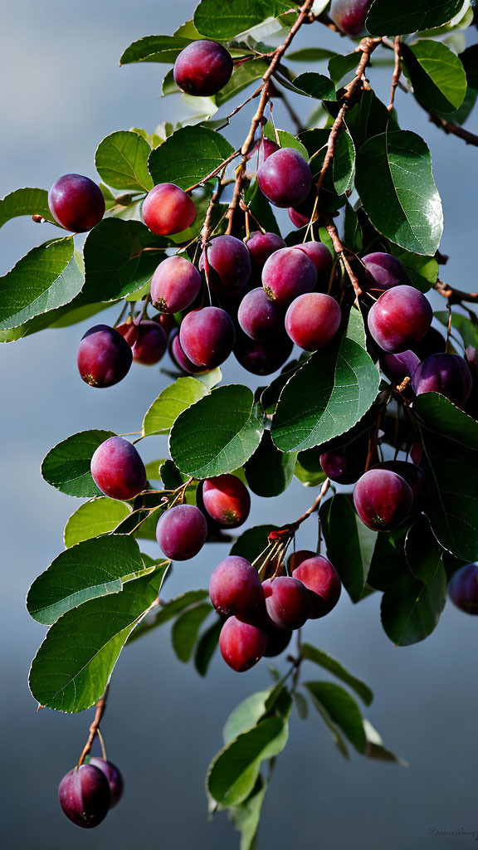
From the viewpoint of this photo, the spot at [468, 437] is 32.6 centimetres away.
Looking through the camera, the green leaf at pixel [90, 645] is about 33.6 centimetres away.
The spot at [94, 293] sits 36.3 centimetres from the camera.
The camera sees the spot at [265, 475] at a depth of 36.4 centimetres.
From the viewpoint of this photo, the spot at [108, 163] is 40.1 centimetres away.
distance from the spot at [468, 437] to the green leaf at pixel [90, 645] is roughly 15.2 centimetres
